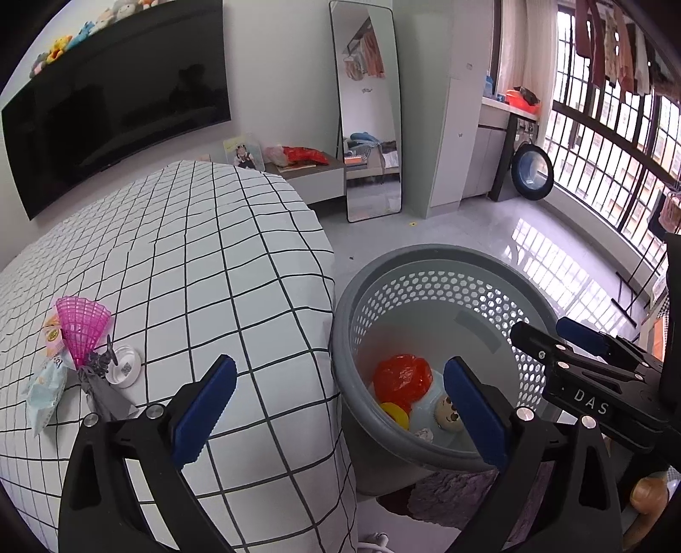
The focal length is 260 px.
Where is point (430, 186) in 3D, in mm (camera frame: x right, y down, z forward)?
(580, -638, 1534)

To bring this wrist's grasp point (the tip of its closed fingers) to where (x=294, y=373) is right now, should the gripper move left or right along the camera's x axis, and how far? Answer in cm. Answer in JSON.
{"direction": "left", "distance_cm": 3.2}

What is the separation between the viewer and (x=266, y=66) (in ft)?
3.19

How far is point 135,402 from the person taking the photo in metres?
0.14

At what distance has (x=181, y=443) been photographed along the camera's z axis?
0.184 ft

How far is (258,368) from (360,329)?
15.5 centimetres

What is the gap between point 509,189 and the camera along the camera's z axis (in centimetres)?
192.7

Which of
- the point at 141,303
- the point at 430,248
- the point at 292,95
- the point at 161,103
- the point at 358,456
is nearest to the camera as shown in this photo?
the point at 141,303

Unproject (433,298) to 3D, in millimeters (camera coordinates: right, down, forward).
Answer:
(135, 20, 364)

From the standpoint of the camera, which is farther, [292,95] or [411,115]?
[411,115]

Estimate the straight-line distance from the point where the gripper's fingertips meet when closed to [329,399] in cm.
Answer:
6.7

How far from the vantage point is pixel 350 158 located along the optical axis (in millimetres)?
1416

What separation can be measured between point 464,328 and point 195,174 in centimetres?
59.1

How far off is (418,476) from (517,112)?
2427 millimetres

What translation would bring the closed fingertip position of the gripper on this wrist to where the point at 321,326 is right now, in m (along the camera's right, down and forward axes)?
(-0.015, 0.000, 0.081)

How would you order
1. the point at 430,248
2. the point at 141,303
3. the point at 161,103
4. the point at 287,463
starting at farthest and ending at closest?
the point at 161,103 → the point at 430,248 → the point at 141,303 → the point at 287,463

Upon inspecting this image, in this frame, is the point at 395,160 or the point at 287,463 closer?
the point at 287,463

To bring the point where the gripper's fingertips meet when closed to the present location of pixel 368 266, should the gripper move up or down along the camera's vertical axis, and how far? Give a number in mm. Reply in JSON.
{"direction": "up", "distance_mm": 55}

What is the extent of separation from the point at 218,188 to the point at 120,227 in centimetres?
19.8

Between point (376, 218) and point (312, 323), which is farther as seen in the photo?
point (376, 218)

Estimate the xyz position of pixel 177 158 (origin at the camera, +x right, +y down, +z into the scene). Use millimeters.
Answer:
(-885, -681, 1087)

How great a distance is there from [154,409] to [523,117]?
2.61 metres

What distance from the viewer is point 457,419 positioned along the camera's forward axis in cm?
35.3

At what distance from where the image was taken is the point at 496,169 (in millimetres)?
1787

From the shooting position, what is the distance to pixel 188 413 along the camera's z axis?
0.214ft

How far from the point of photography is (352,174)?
58.29 inches

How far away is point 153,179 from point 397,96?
1.46 meters
